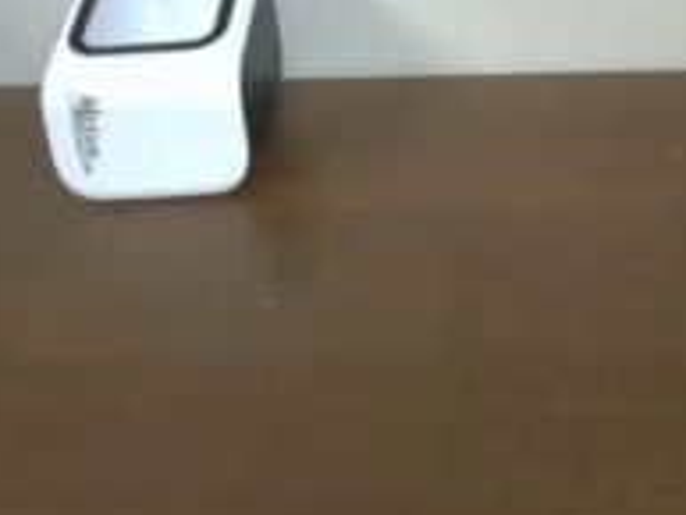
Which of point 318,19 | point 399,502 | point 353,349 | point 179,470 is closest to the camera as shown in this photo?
point 399,502

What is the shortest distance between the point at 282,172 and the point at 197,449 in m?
0.196

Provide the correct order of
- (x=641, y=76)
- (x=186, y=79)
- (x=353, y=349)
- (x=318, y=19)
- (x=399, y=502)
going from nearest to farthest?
(x=399, y=502)
(x=353, y=349)
(x=186, y=79)
(x=641, y=76)
(x=318, y=19)

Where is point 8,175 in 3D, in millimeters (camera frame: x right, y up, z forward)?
(-158, 41, 606)

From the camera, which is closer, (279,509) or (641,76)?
(279,509)

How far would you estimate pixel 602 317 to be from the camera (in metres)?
0.420

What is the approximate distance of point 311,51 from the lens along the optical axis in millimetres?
658

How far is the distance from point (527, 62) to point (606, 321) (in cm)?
24.8

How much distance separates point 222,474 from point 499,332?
11.0 cm

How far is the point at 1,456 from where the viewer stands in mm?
412

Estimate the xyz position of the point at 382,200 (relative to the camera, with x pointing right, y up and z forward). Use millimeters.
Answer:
(19, 26, 527)

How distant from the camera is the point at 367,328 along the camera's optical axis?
442 millimetres

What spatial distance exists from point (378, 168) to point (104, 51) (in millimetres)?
133

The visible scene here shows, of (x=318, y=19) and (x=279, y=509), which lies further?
(x=318, y=19)

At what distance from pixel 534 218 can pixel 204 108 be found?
0.508ft

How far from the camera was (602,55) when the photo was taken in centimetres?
61.3

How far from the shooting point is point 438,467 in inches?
14.48

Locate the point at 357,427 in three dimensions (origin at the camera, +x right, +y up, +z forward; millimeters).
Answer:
(6, -56, 391)

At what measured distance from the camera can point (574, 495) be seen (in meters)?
0.345

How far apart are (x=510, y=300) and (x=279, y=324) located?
0.287ft

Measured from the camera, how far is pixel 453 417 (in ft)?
1.270

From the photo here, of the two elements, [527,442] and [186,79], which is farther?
[186,79]

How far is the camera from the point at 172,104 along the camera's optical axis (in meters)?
0.532
